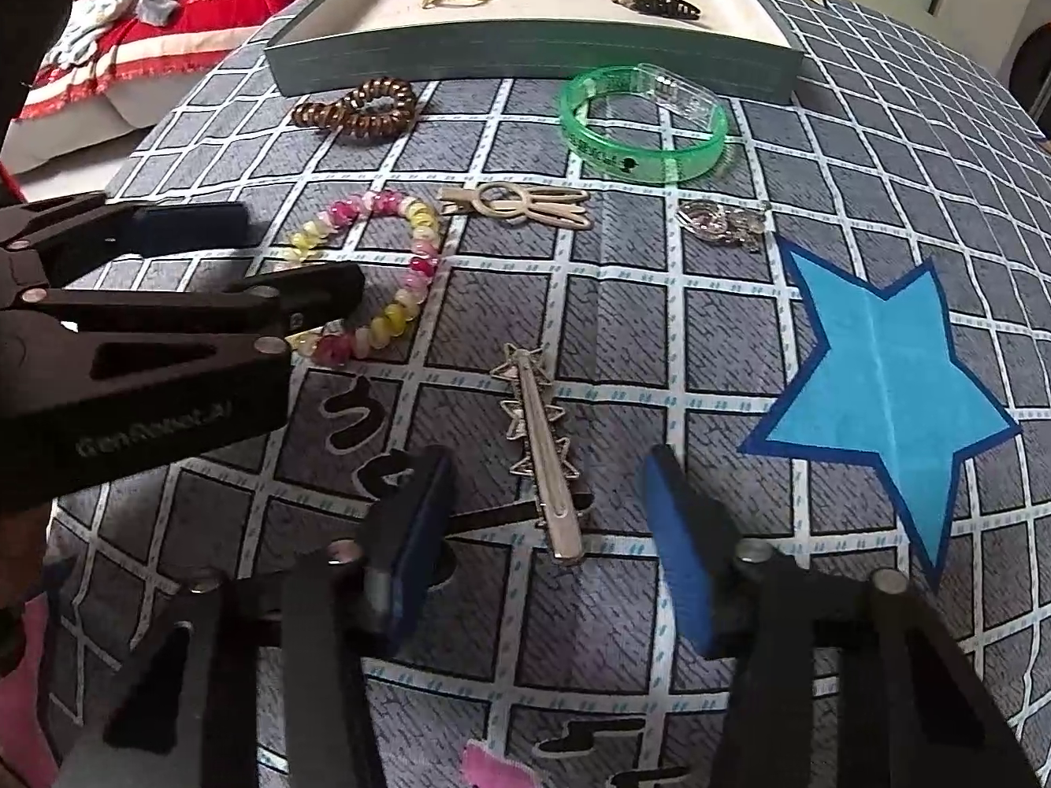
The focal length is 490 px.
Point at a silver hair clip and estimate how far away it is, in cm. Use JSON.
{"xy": [543, 460], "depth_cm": 12.2}
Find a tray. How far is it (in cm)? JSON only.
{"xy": [551, 23], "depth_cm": 19.2}
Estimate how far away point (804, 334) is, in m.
0.148
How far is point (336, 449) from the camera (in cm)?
12.9
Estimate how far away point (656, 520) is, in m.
0.106
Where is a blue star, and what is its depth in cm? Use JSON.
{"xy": [884, 396], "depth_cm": 13.5}
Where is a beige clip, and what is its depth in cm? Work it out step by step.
Pixel: (547, 204)
Edge pixels: (438, 193), (586, 210)
Size in the image = sqrt((586 - 438)^2 + (210 - 193)^2) = 149 px
Actual size: about 5.4 cm
Distance from the camera = focal length * actual size / size in the image = 490 * 5.4 / 149 = 17.8 cm
